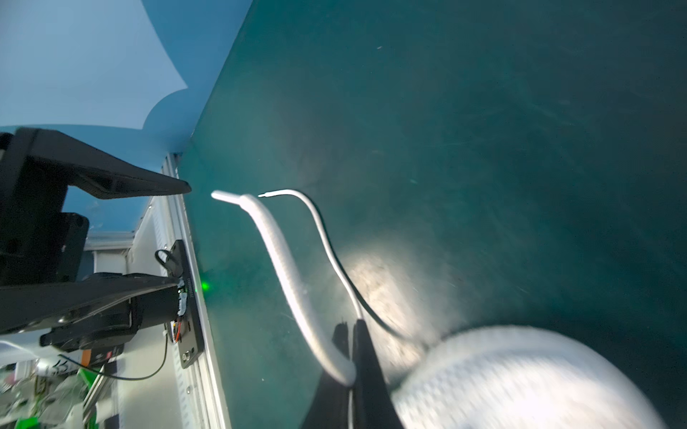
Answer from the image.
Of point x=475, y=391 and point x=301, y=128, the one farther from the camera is point x=301, y=128.
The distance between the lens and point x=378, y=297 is 0.20 meters.
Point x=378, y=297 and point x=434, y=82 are 0.17 meters apart.
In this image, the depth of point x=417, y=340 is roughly 0.18 meters.
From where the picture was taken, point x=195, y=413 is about 0.36 meters away.
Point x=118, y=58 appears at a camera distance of 0.40 meters.
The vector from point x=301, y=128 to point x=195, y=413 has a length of 0.43 meters.
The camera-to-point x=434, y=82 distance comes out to 0.19 meters.
